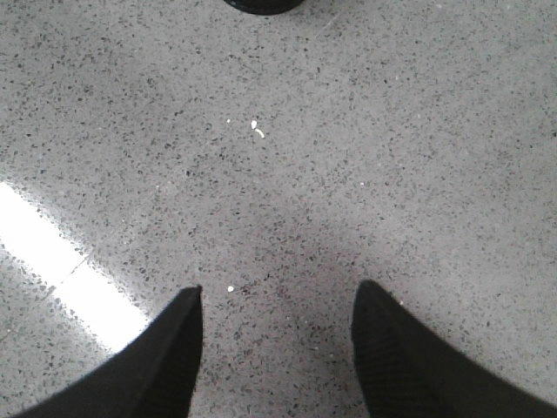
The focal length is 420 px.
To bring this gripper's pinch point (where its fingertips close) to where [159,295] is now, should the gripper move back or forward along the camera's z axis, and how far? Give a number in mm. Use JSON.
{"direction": "forward", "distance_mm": 140}

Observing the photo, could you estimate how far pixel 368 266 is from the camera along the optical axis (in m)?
0.279

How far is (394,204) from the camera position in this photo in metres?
0.292

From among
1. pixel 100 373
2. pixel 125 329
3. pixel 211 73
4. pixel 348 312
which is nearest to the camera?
pixel 100 373

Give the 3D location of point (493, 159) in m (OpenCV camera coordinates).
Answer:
(0.153, -0.029, 0.310)

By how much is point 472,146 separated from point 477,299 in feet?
0.353

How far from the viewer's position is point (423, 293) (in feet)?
0.920

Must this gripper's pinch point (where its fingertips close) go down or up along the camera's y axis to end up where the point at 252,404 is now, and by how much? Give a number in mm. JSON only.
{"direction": "down", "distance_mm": 88}

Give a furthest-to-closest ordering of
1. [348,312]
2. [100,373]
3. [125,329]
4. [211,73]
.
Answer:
[211,73], [348,312], [125,329], [100,373]

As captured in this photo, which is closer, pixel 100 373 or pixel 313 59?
pixel 100 373

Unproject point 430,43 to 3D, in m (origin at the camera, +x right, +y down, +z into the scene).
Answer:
(0.113, -0.119, 0.326)

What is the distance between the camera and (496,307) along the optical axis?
11.22 inches

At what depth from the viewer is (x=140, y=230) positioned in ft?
0.866

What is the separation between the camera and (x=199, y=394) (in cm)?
24.9

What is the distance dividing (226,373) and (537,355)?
202 millimetres

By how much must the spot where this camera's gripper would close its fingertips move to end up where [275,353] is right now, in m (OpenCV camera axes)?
(-0.005, 0.061, 0.142)

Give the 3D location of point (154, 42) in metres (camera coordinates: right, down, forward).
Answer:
(-0.087, -0.108, 0.293)

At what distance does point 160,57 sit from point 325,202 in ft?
0.487

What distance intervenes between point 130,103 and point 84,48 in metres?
0.048

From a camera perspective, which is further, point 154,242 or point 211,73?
point 211,73

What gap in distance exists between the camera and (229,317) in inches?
10.24

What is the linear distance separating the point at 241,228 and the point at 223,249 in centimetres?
1.8

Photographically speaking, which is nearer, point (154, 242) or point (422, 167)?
point (154, 242)

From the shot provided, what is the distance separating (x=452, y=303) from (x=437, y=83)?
6.26 inches

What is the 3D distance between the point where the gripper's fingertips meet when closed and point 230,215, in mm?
162

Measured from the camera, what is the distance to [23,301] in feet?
0.807

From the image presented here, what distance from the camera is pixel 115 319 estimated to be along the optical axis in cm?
25.1
